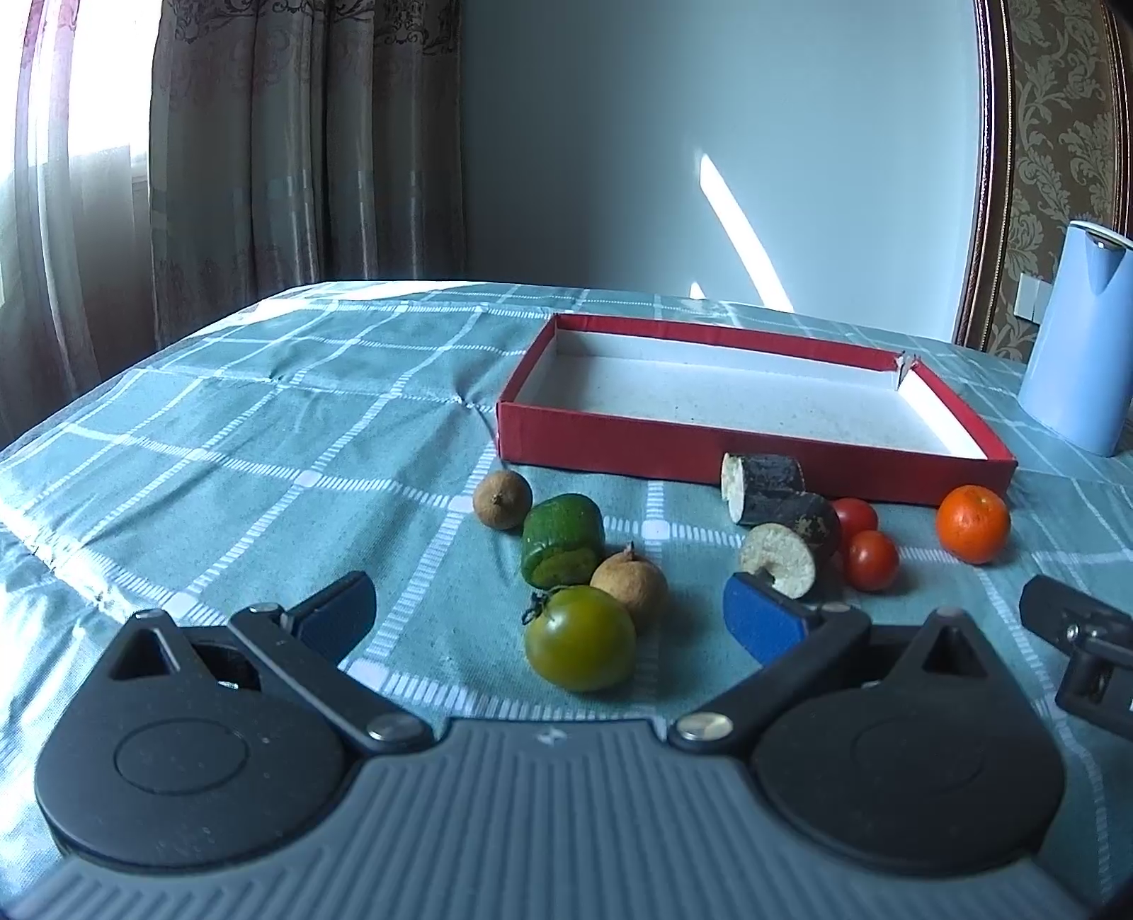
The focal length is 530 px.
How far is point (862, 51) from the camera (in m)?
0.711
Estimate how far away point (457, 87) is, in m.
1.100
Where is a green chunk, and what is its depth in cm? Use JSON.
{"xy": [564, 535], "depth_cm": 18.9}
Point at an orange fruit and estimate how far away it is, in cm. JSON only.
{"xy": [974, 519], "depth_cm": 19.8}
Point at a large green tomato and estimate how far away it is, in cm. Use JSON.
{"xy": [580, 643], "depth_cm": 14.7}
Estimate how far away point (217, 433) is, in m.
0.295
